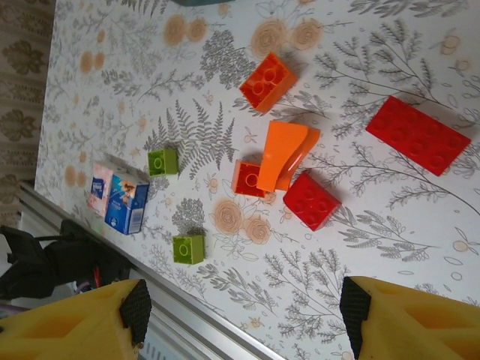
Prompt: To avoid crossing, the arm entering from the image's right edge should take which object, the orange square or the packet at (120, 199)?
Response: The orange square.

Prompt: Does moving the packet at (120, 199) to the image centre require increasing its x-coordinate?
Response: Yes.

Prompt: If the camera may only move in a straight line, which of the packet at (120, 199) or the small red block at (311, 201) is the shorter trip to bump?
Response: The small red block.

